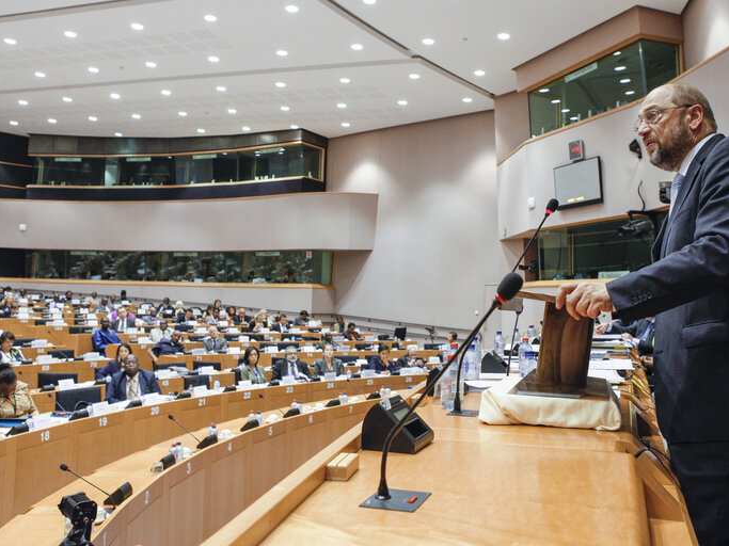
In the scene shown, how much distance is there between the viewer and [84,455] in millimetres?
4143

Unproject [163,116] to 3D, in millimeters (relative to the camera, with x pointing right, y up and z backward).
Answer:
(-5590, 4368, -15682)

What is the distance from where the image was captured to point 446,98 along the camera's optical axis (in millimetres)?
13009

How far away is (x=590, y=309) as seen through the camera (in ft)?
3.59

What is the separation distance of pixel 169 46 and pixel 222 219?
253 inches

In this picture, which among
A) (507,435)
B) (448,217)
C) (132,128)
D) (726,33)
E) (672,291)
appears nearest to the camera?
(672,291)

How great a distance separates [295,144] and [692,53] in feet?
34.9

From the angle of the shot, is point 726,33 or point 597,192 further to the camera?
point 597,192

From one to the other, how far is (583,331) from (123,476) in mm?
2545

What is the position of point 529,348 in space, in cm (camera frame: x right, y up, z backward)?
(107, -49, -353)

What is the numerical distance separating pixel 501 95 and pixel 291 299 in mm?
7767

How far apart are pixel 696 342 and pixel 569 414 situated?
489 millimetres

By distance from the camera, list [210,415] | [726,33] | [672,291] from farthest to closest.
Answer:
[726,33], [210,415], [672,291]

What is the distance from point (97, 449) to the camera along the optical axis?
4.29m

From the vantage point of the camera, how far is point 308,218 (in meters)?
15.7

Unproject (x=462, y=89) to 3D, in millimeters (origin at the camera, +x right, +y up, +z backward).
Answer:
(2211, 4133, -12326)

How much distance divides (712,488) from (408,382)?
591 cm

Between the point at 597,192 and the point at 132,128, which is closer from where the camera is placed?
the point at 597,192

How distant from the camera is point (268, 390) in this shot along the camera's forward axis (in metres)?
5.96

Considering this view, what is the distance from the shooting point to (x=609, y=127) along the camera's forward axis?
8858mm

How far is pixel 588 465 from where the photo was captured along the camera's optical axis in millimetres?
1169

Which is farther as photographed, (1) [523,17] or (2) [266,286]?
(2) [266,286]

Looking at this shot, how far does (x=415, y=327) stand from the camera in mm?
14464
